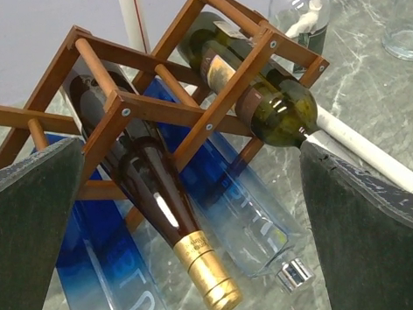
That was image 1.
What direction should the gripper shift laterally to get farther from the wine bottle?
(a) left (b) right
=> (b) right
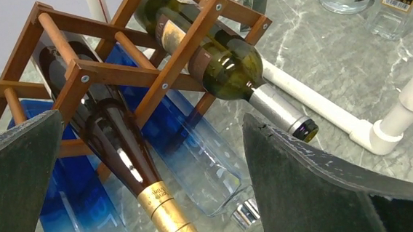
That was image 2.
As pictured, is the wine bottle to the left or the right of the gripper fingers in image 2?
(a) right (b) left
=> (b) left
